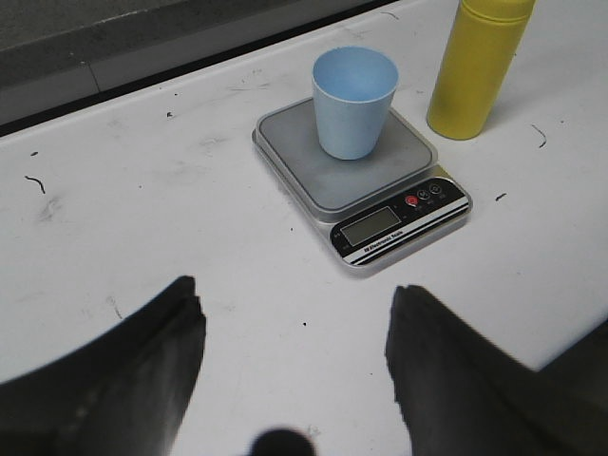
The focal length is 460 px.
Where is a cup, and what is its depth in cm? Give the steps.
Pixel: (355, 78)
Edge pixels: (355, 47), (355, 159)
Size in pixels = 159 - 47 = 112 px
Actual size ~ 10.1 cm
Distance = focal length * actual size / size in pixels = 460 * 10.1 / 112 = 41.5 cm
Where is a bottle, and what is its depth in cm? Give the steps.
Pixel: (488, 28)
Edge pixels: (444, 54), (506, 73)
Size in pixels = sqrt((506 - 444)**2 + (73 - 54)**2) = 65 px
Actual size ~ 6.2 cm
Distance = focal length * actual size / size in pixels = 460 * 6.2 / 65 = 43.9 cm
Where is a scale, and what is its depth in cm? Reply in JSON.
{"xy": [378, 206], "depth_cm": 43.6}
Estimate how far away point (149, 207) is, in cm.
46.2
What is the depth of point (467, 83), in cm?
46.6
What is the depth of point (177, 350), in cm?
9.9
